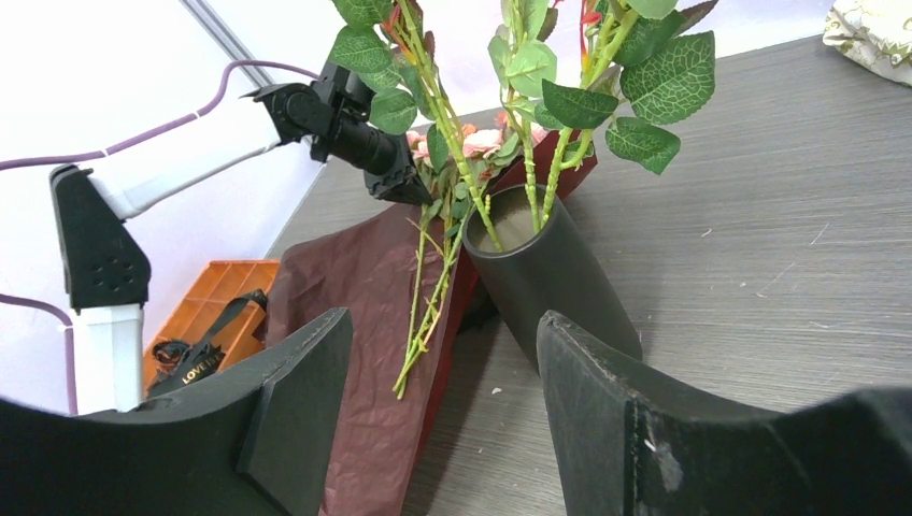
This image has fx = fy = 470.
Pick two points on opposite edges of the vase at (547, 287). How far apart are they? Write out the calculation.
Real size ≈ 8.0 cm
Edges: (500, 313), (597, 260)
Size in the image = √((597 - 500)² + (313 - 260)²) = 111 px
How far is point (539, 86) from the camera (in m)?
0.261
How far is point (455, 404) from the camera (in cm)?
50.5
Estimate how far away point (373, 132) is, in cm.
60.0
